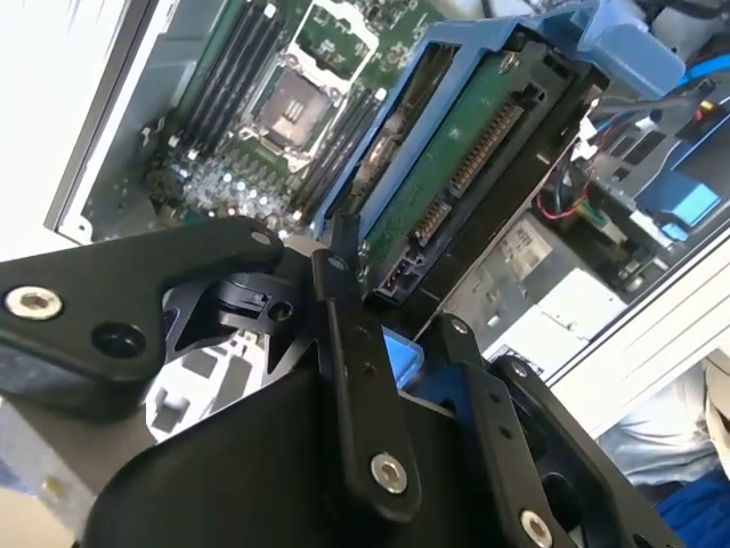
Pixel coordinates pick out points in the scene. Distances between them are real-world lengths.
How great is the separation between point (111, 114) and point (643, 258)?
0.423 meters

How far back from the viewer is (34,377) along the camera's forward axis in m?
0.061

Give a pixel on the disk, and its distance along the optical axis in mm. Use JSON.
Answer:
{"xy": [455, 161], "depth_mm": 120}

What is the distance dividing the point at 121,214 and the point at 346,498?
398 millimetres

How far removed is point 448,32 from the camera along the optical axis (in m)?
0.166

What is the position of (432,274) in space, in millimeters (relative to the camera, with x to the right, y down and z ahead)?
(19, 1, 124)

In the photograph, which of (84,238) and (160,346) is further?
(84,238)

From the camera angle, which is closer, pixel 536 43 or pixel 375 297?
pixel 536 43

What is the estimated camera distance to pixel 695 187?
32.6 centimetres

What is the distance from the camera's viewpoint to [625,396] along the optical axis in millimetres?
639

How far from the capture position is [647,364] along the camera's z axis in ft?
2.023

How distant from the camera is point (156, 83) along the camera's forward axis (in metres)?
0.350

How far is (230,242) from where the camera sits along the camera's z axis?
0.103 m

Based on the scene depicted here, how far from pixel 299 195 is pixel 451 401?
0.399 m

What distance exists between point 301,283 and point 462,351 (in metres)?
0.045

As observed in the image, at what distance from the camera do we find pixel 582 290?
1.174ft

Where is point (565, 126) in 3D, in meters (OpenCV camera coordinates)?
(0.048, -0.035, 0.107)

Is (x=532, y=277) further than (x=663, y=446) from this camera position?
No
